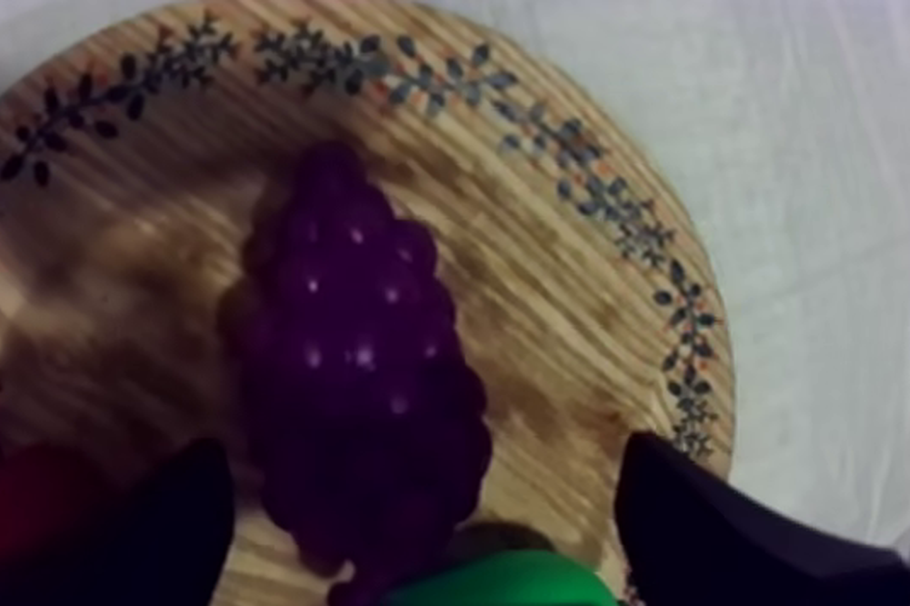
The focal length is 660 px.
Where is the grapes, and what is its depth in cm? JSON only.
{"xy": [358, 366], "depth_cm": 16.0}
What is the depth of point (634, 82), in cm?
22.0
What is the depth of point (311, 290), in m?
0.159
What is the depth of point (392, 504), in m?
0.165
